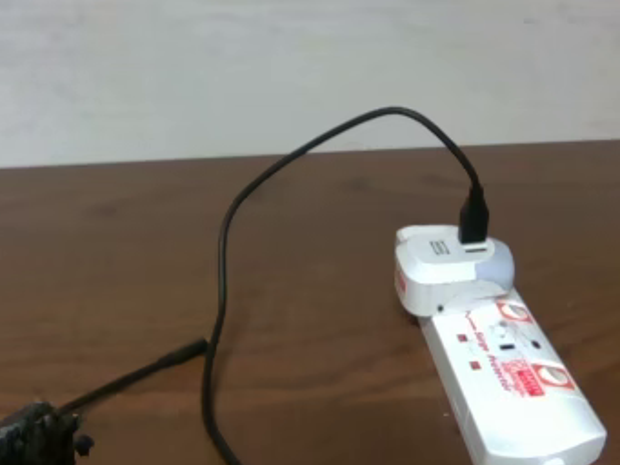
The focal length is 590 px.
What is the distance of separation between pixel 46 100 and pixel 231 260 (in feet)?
0.906

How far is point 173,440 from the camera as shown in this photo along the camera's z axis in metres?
0.306

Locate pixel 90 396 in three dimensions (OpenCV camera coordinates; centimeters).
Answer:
(-12.1, 9.1, 33.3)

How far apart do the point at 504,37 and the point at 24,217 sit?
0.475 metres

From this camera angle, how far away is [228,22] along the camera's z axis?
55.1 cm

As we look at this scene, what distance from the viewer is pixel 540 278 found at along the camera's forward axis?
1.351 feet

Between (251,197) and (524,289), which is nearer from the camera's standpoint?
(524,289)

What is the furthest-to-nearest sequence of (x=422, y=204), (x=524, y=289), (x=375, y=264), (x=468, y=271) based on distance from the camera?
(x=422, y=204), (x=375, y=264), (x=524, y=289), (x=468, y=271)

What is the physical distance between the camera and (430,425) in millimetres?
304

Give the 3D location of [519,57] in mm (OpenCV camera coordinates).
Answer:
(211, -177, 581)

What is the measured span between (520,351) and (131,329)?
23.8 centimetres

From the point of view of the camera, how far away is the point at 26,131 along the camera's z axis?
0.592m

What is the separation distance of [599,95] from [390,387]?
44.5 cm

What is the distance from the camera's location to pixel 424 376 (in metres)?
0.335

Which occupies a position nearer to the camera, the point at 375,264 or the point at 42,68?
the point at 375,264

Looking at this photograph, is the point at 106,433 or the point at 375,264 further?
the point at 375,264

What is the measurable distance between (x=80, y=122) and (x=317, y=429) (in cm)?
41.9

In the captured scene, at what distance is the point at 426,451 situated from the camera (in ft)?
0.954

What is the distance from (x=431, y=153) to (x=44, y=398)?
424 mm

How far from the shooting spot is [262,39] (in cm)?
56.0

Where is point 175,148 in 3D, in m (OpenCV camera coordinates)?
(-0.135, -0.086, 0.608)

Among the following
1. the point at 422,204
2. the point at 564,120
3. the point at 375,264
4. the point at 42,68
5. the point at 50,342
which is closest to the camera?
the point at 50,342

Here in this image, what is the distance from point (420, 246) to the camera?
0.358m
